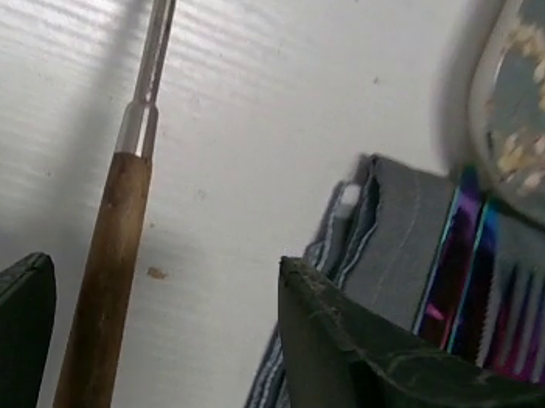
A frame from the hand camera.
[request] Is the point at (348, 245) farther from the camera than the point at (72, 283)? Reply YES or NO.
[reply] YES
[request] Quick one: depth of the point at (129, 242) (metres)? Digits only.
[reply] 0.148
[request] Estimate how far the point at (86, 225) lies from the point at (72, 283) in the physical scene. Report lengths in metres. Digits only.
[reply] 0.019
